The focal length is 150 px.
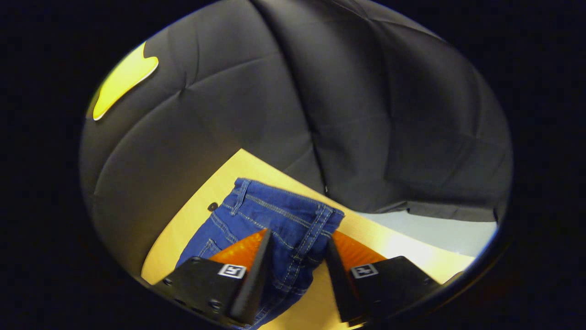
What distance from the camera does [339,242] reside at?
9.9 centimetres

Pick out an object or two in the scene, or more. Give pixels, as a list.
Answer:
- waist [284,206]
- booth wall [297,91]
